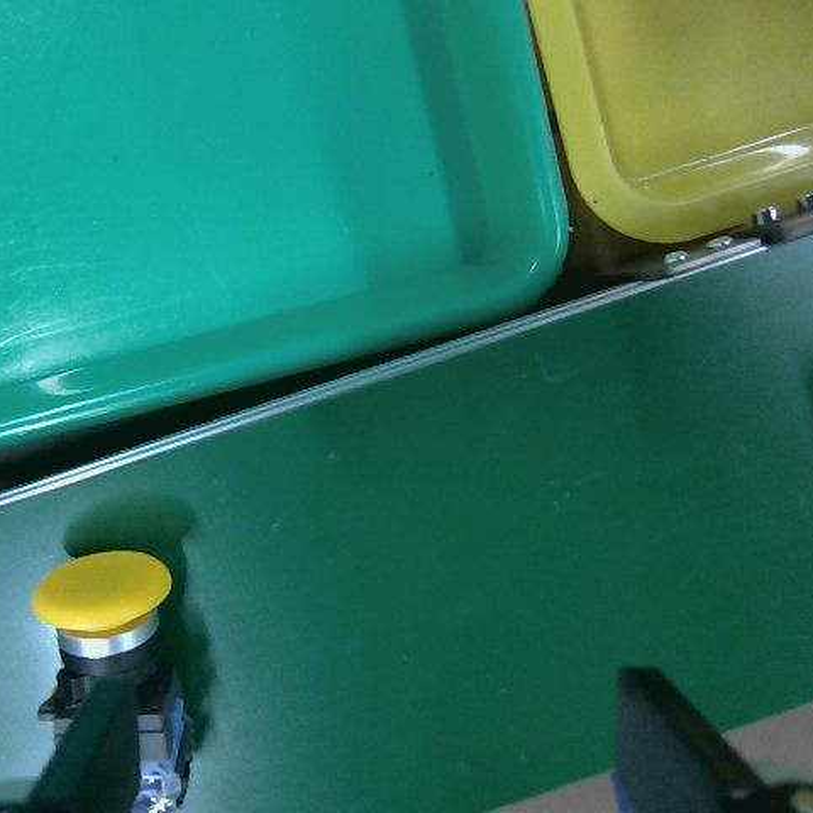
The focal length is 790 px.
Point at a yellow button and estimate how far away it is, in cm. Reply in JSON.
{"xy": [104, 591], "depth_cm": 22.5}
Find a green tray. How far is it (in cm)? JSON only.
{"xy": [90, 212], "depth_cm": 29.1}
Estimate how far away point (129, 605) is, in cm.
22.3
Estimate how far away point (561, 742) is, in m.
0.254
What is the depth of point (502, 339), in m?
0.236
